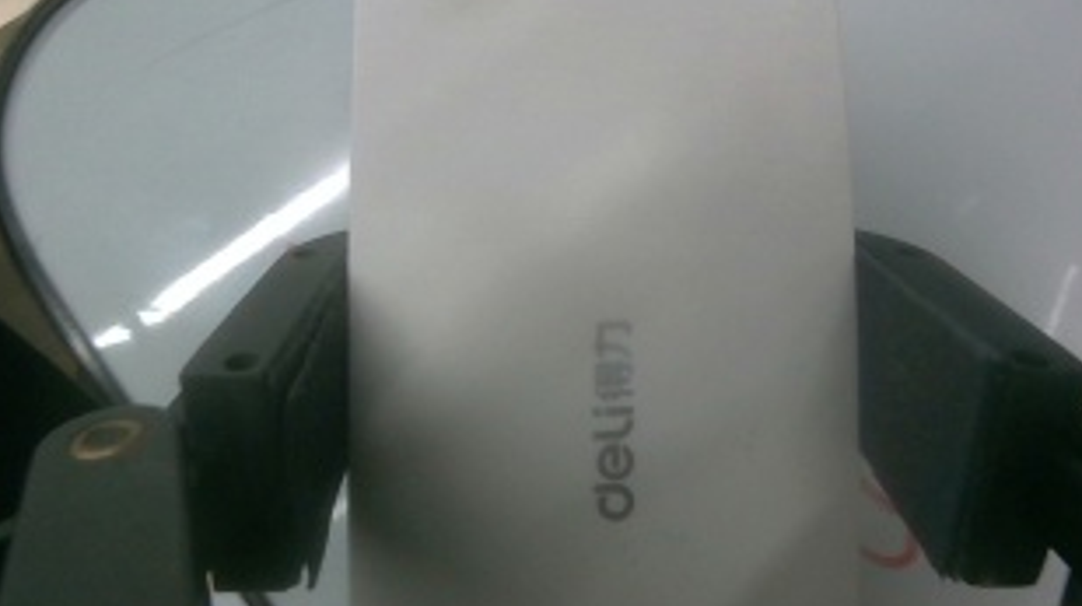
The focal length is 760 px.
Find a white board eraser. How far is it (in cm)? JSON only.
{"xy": [604, 236], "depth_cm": 8.9}
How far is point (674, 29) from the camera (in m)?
0.092
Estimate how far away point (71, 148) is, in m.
0.116
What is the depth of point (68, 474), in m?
0.061
